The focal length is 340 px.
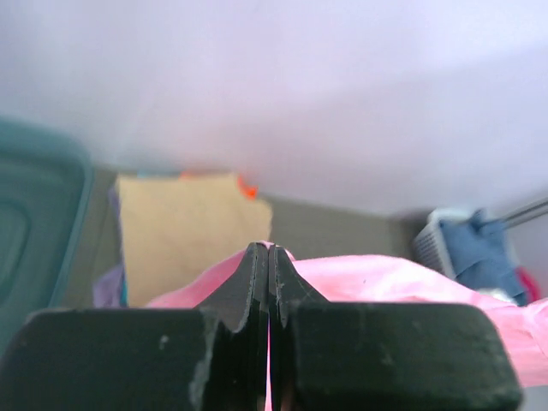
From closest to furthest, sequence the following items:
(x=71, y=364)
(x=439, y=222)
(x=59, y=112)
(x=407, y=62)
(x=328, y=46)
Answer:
(x=71, y=364) < (x=328, y=46) < (x=407, y=62) < (x=59, y=112) < (x=439, y=222)

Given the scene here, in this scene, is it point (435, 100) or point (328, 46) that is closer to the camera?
point (328, 46)

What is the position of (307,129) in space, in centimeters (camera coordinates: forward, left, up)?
(54.9, -5.4, 12.7)

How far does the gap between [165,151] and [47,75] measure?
0.197 metres

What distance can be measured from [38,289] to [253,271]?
1.708 ft

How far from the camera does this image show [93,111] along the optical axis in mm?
490

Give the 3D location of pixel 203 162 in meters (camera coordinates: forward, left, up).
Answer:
(0.612, 0.130, 0.082)

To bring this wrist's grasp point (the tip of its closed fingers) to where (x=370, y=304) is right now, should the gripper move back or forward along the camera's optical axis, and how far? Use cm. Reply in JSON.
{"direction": "back", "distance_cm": 11.4}

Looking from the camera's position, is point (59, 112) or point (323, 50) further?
point (59, 112)

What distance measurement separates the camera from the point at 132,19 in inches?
14.66

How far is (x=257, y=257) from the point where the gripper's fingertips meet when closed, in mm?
33

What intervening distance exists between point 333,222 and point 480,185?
33.3cm

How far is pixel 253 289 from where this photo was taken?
88 mm

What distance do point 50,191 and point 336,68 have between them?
1.628 ft

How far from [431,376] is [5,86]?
0.585 meters

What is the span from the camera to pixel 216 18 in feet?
1.236

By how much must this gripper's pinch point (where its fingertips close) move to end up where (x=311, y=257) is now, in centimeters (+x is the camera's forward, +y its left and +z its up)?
(58.1, -8.2, -9.0)

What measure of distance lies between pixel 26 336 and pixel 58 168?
63.0cm

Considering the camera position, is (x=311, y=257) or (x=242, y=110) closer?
(x=242, y=110)

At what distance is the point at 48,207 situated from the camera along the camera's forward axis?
54.4 centimetres

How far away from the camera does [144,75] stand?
44.0 cm

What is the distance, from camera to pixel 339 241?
785 mm

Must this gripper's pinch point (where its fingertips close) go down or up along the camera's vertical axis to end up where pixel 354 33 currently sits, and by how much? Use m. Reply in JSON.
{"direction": "up", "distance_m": 0.228}

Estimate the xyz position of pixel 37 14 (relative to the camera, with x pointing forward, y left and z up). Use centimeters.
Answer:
(36.3, 25.9, 21.0)

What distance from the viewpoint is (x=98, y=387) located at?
0.029 meters

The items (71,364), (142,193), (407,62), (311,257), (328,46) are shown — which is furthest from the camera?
(311,257)

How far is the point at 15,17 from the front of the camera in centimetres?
36.5
